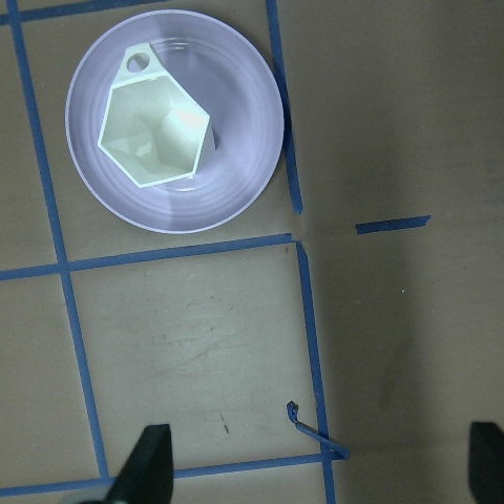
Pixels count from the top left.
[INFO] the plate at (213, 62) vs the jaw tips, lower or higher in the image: higher
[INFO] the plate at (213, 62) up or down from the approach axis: up
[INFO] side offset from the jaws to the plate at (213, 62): left by 7.9 centimetres
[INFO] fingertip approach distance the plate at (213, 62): 31.5 centimetres
